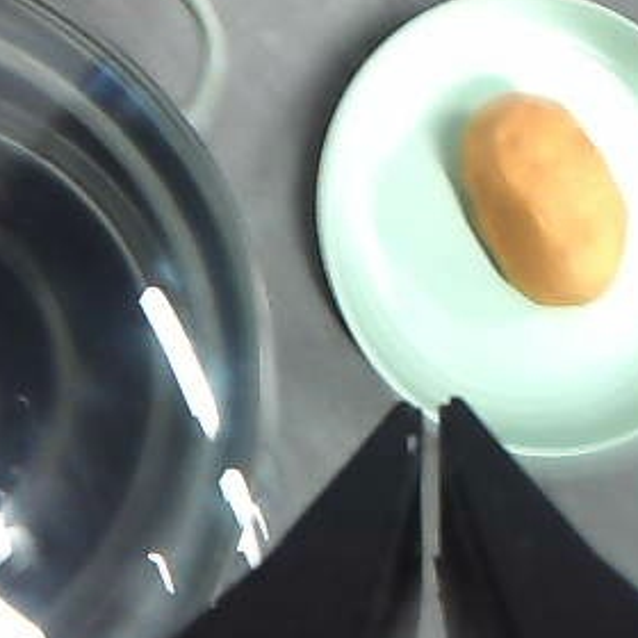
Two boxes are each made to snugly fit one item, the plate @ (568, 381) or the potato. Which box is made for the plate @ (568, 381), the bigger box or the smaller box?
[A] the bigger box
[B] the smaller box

A

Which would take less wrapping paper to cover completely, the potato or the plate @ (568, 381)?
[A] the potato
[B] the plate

A

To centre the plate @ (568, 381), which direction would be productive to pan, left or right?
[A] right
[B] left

A

